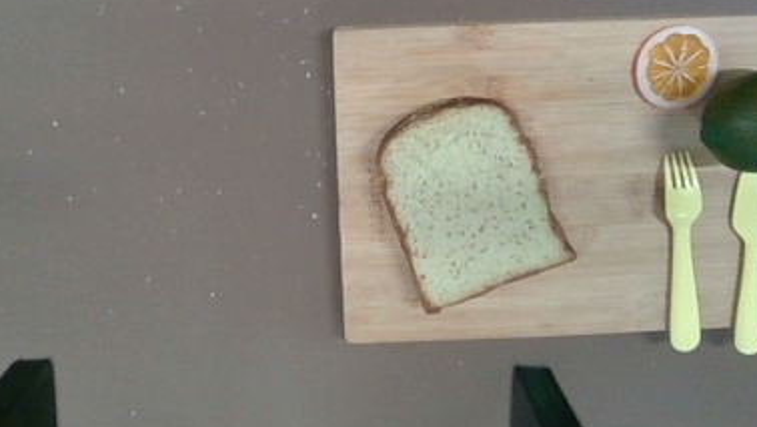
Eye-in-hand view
Q1. How far across, left or right, is the wooden cutting board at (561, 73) from the jaws? I need it in centimetres.
A1. Around 16.5 cm to the right.

Q2. What forward distance along the tool axis separates the fingertips from the wooden cutting board? I need it in centimetres.
A2. Approximately 37.2 cm.

